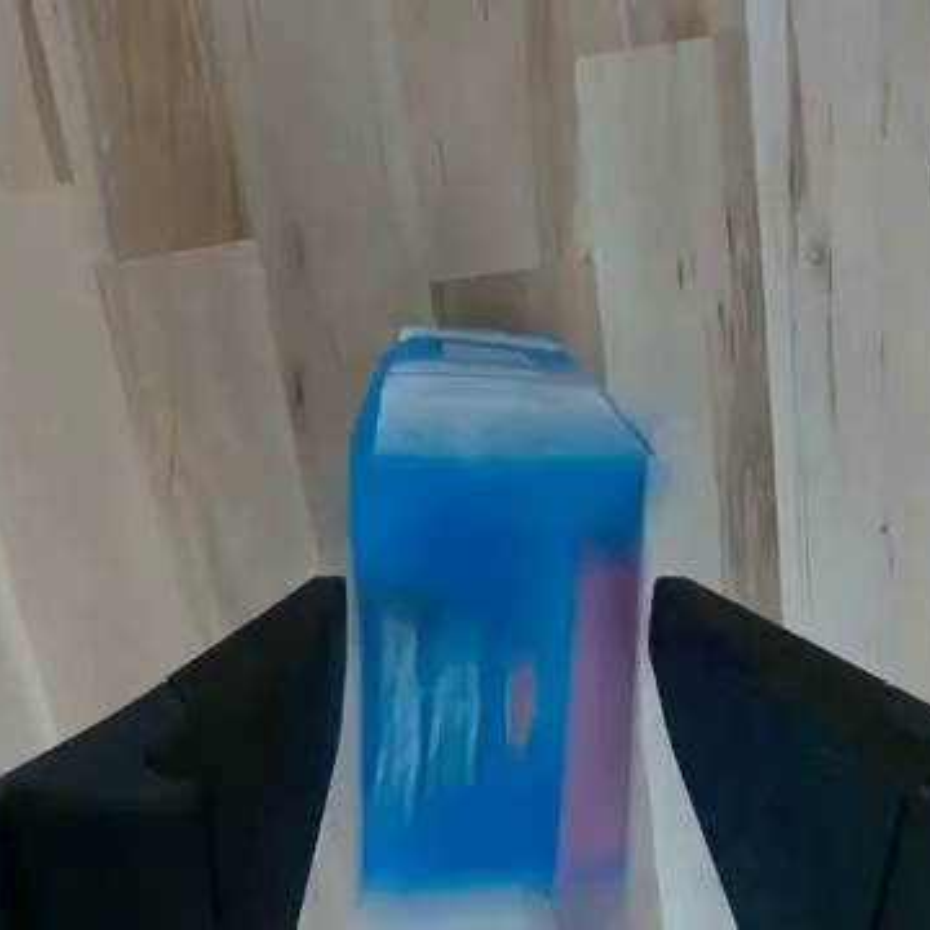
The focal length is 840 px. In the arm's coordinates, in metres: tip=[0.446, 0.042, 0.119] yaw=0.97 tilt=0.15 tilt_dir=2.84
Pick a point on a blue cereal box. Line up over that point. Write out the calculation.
Blue cereal box: pixel (492, 595)
Where the gripper would land: (510, 609)
Gap right in the picture ~ -0.003 m
Gap up in the picture ~ 0.002 m
Picture right, in the arm's axes = (cos(yaw), sin(yaw)) = (cos(0.97), sin(0.97)) = (0.565, 0.825)
Picture up, in the arm's axes = (-sin(yaw), cos(yaw)) = (-0.825, 0.565)
Move = gap right * picture right + gap up * picture up = -0.003 * (0.565, 0.825) + 0.002 * (-0.825, 0.565) = (-0.003, -0.001) m
Target = tip + move = (0.446, 0.042) + (-0.003, -0.001) = (0.443, 0.041) m
Distance to move = sqrt((-0.003)**2 + (-0.001)**2) = 0.003 m
Lined up to begin with (within 0.02 m)? 0.003 < 0.02, so yes
